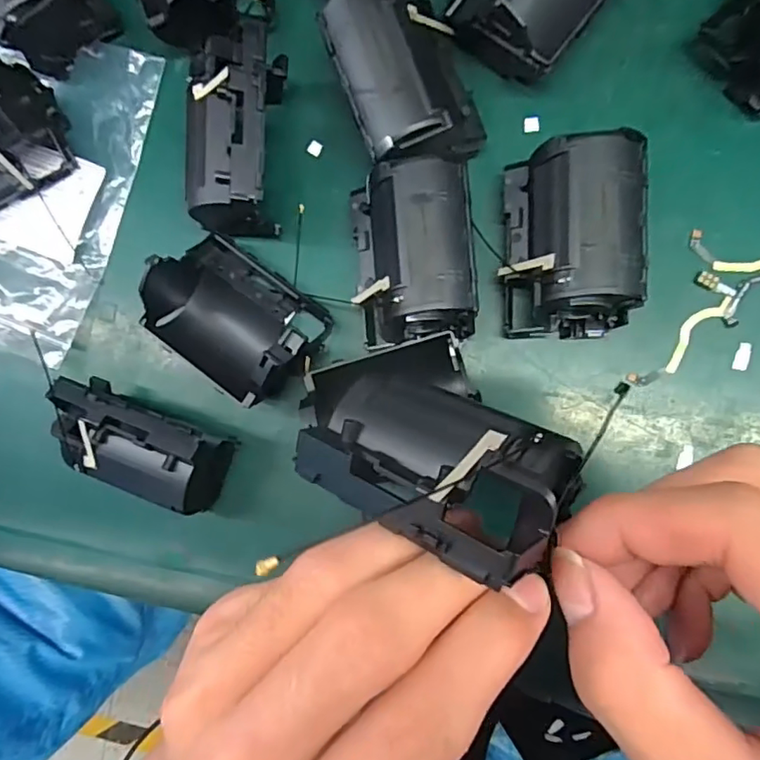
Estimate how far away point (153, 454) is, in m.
0.227
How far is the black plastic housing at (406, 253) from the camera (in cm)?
23.0
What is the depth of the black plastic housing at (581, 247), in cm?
22.1
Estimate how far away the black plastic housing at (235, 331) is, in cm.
24.2
